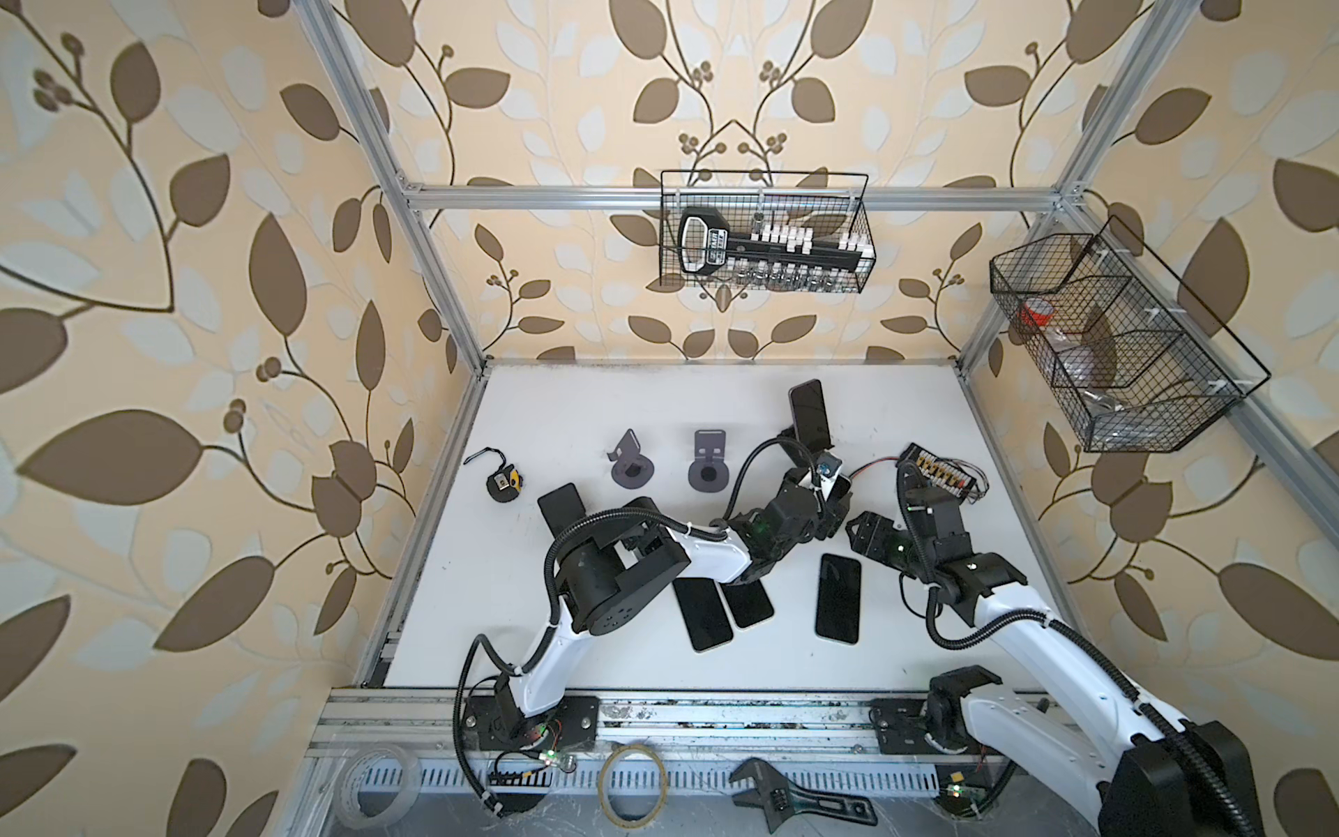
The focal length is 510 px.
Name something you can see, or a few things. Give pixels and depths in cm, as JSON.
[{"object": "dark phone on left stand", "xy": [699, 598], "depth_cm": 86.7}, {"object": "silver-edged black phone", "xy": [750, 603], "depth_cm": 85.5}, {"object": "yellow black tape measure", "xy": [510, 481], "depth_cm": 98.8}, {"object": "black square phone stand", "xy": [562, 506], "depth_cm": 88.1}, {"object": "black circuit board with wires", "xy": [962, 476], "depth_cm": 101.2}]
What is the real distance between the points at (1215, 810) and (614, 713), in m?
0.655
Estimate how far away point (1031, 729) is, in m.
0.552
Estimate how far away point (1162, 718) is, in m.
0.424
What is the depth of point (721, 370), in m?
1.229
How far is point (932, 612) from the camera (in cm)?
58.6
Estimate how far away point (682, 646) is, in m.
0.838
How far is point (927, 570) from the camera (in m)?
0.618
